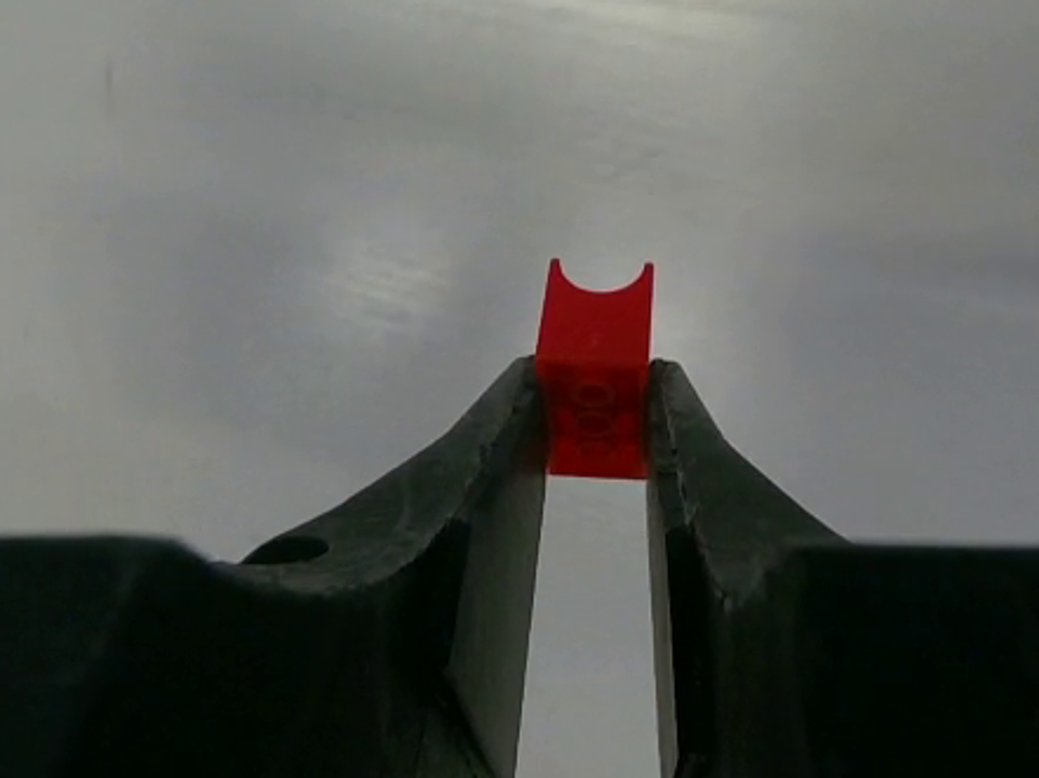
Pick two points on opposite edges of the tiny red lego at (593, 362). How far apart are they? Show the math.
Real span ≈ 2.9 cm
Edges: (589, 475), (596, 292)
Apparent span = sqrt((596 - 589)^2 + (475 - 292)^2) = 183 px
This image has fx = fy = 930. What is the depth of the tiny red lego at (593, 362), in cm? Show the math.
Depth = focal length * real span / apparent span = 930 * 2.9 / 183 = 14.7 cm
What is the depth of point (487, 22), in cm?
24.8
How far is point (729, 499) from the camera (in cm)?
8.8
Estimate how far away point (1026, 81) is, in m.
0.220
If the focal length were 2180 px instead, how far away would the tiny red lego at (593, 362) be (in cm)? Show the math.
Depth = focal length * real span / apparent span = 2180 * 2.9 / 183 = 34.5 cm
